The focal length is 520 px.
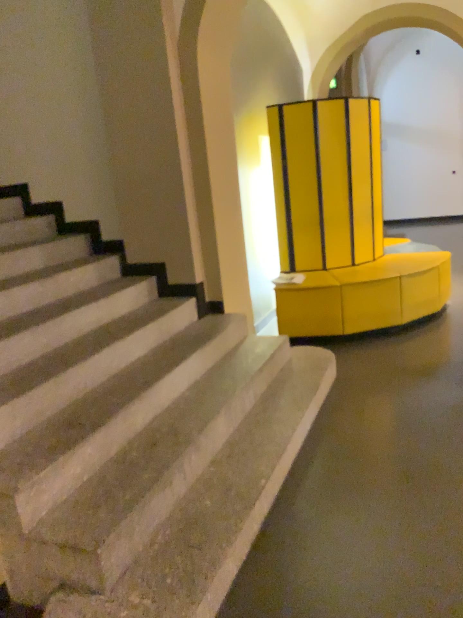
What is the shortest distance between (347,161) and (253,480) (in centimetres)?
319

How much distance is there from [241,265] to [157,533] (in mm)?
2383

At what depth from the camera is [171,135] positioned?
11.0 feet

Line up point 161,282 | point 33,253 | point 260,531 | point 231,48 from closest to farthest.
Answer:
point 260,531
point 33,253
point 161,282
point 231,48

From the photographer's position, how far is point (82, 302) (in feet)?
10.6

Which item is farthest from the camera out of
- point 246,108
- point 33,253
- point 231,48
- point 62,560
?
point 246,108

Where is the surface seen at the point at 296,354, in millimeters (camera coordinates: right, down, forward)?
(460, 366, 3609)

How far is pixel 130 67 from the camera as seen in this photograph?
331 centimetres

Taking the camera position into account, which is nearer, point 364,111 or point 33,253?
point 33,253

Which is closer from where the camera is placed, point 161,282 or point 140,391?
point 140,391

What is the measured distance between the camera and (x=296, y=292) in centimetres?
412

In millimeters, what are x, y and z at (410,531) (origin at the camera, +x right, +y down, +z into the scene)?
(692, 881, 2000)

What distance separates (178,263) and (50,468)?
1961 millimetres

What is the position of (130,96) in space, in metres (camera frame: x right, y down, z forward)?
(-0.65, -1.33, 3.36)

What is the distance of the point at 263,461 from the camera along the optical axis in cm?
234

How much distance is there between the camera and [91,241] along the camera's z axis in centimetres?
385

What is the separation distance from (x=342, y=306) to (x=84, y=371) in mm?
2292

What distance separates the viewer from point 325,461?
2527 millimetres

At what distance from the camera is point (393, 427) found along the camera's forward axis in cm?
278

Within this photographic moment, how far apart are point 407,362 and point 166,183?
2.08m

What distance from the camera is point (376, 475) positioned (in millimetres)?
2365

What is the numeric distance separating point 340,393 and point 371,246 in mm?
1918

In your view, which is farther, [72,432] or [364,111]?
[364,111]
